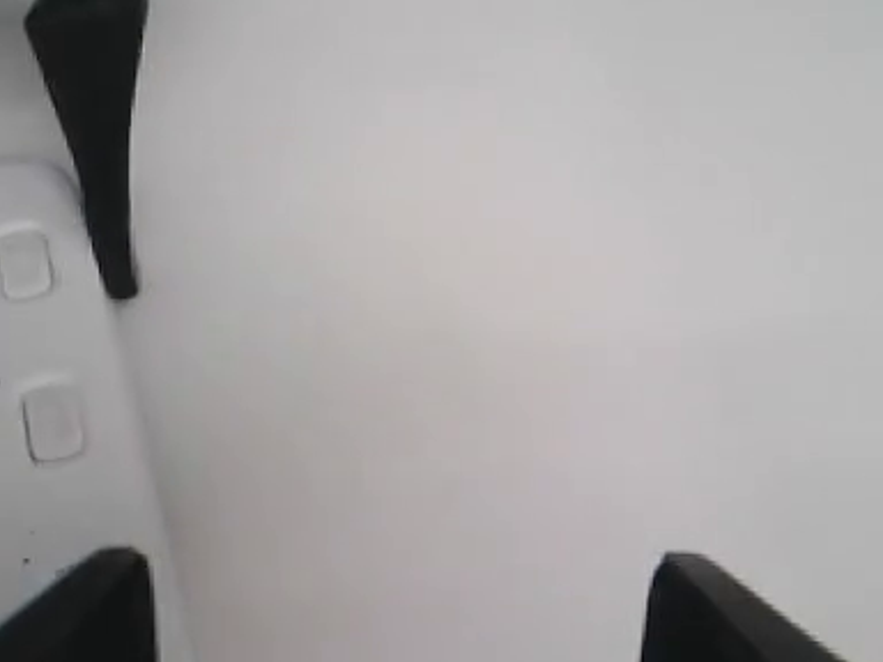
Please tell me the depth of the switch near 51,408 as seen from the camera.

9.8 inches

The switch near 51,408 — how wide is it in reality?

0.5 inches

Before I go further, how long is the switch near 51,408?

0.7 inches

